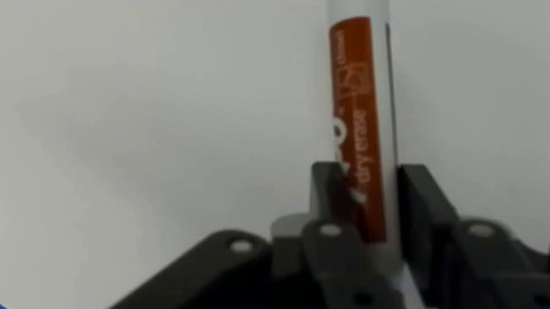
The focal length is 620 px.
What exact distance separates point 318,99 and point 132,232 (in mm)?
108

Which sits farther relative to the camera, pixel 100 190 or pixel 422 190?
pixel 100 190

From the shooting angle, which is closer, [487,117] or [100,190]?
[487,117]

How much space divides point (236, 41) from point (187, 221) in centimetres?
8.7

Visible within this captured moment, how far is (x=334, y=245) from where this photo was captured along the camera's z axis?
0.12 metres

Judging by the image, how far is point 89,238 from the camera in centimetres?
29.3

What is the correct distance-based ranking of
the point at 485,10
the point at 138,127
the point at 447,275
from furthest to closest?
the point at 138,127 > the point at 485,10 > the point at 447,275

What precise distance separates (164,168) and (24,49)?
80mm

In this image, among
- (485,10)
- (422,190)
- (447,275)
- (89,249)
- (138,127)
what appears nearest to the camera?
(447,275)

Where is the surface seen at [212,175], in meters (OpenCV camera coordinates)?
(-0.028, 0.009, 0.278)

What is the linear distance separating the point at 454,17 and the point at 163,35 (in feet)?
0.39

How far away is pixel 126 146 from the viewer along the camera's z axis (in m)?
0.28

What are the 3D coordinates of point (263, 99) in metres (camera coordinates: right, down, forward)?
(-0.005, -0.024, 0.266)

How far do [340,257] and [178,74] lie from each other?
0.540ft

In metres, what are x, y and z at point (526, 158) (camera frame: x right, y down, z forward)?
(0.107, 0.001, 0.268)

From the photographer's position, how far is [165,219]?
11.30 inches

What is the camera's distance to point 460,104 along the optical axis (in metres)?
0.26

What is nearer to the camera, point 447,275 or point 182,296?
point 182,296

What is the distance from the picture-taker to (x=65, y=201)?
287mm

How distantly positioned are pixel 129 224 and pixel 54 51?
0.09 m

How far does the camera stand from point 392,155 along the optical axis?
0.17 m

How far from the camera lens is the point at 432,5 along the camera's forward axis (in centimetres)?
25.0

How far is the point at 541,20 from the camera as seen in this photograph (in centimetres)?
25.0
